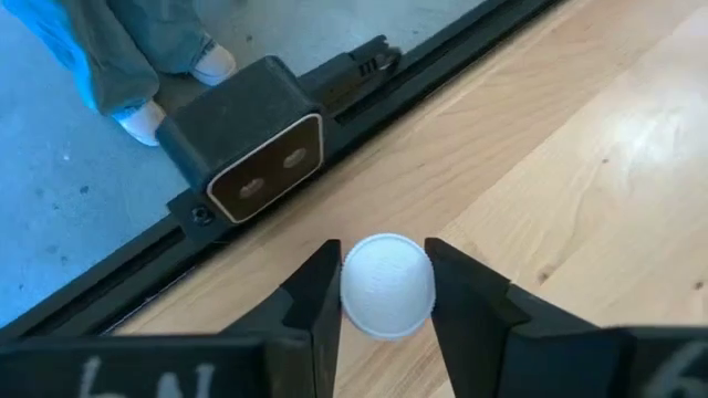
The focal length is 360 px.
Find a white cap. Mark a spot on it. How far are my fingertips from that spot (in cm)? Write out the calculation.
Where the fingertips would meet: at (389, 258), depth: about 10.9 cm
White cap: at (387, 271), depth: about 9.4 cm
Ahead = object depth - fingertip depth = 9.4 - 10.9 = -1.5 cm
Right of the fingertips: about -0.2 cm
Down from the fingertips: about 0.1 cm
Distance = sqrt(ahead^2 + right^2 + down^2) = sqrt((-1.5)^2 + (-0.2)^2 + 0.1^2) = 1.5 cm
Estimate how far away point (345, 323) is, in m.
0.150
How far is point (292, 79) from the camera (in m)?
0.117
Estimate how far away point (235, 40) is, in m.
1.109
